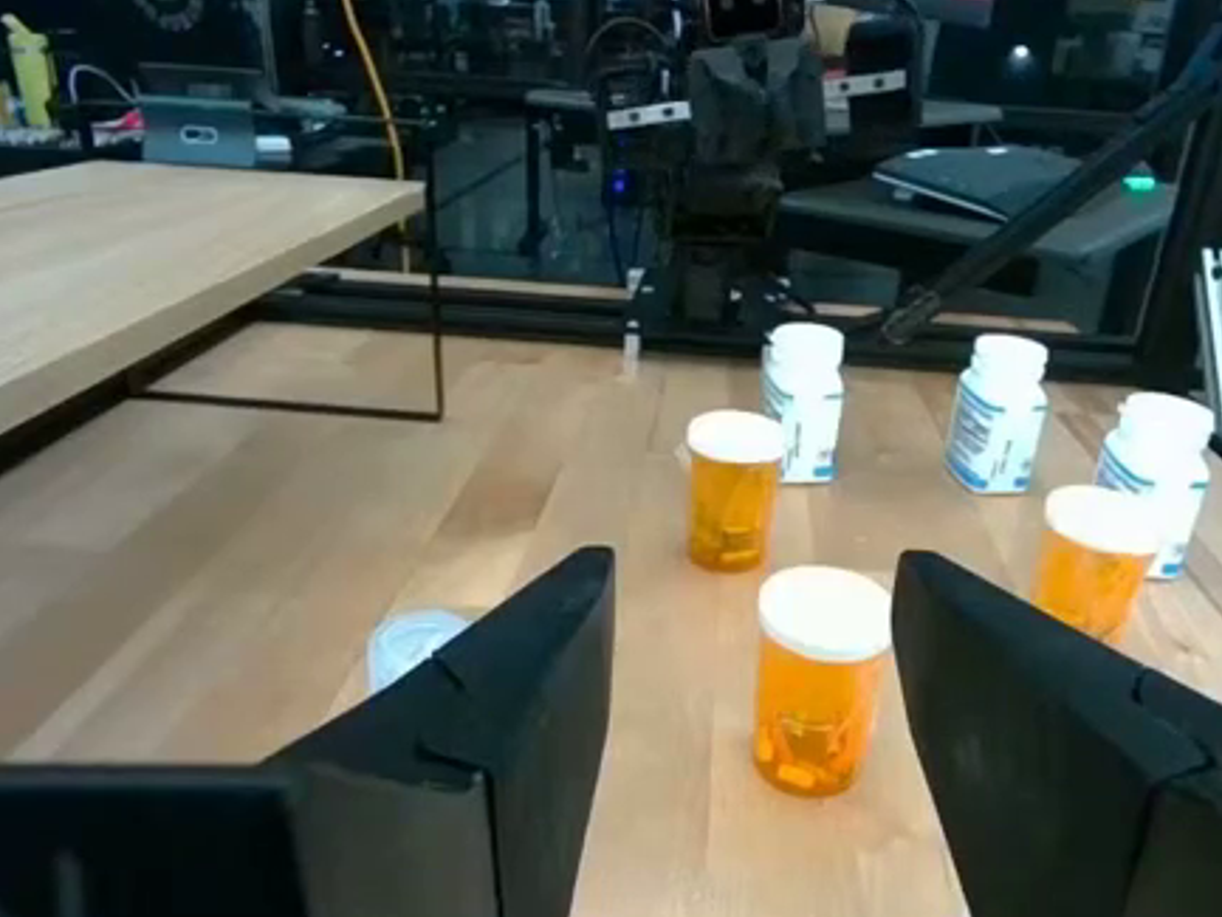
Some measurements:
In reality, the orange bottle is 4.0 centimetres wide.
Taking its longest dimension, the orange bottle measures about 7.7 centimetres.
